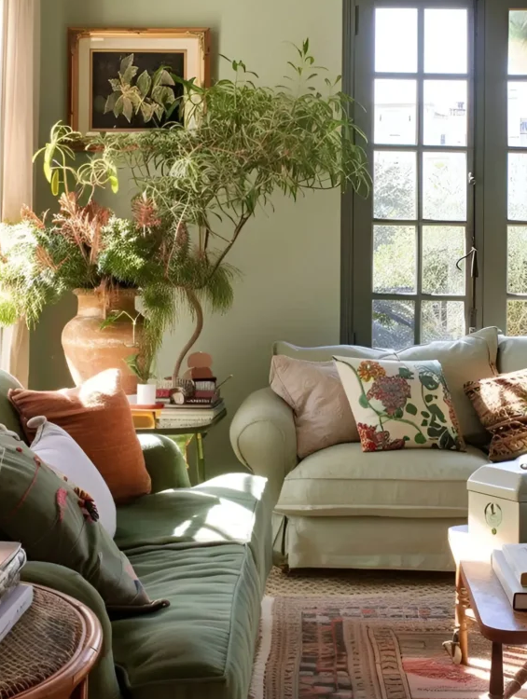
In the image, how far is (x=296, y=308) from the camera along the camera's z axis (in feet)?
14.4

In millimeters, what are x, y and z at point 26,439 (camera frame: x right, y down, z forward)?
(-632, 239, 2485)

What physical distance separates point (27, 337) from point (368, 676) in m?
2.17

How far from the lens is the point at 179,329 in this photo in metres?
4.37

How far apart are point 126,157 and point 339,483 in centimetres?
181

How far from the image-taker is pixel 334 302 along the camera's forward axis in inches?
173

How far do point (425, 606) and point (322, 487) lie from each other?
1.75 ft

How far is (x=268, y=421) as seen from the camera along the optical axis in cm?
348

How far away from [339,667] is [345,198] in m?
2.36

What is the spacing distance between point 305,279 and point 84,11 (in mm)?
1655

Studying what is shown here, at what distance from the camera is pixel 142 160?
166 inches

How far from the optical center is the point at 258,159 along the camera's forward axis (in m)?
3.78

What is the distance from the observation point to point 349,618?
305 centimetres

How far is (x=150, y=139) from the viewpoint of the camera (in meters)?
3.92

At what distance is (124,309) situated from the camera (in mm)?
3645

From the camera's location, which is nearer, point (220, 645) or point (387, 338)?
point (220, 645)

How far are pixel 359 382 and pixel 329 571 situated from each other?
0.73m

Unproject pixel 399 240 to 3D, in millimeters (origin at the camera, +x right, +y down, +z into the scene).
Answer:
(652, -521, 4423)

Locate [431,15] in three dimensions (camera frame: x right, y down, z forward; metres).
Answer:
(0.80, -1.59, 4.35)

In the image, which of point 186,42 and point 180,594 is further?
point 186,42

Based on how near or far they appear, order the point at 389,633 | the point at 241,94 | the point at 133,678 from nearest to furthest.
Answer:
1. the point at 133,678
2. the point at 389,633
3. the point at 241,94

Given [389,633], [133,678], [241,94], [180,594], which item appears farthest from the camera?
[241,94]

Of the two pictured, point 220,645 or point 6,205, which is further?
point 6,205
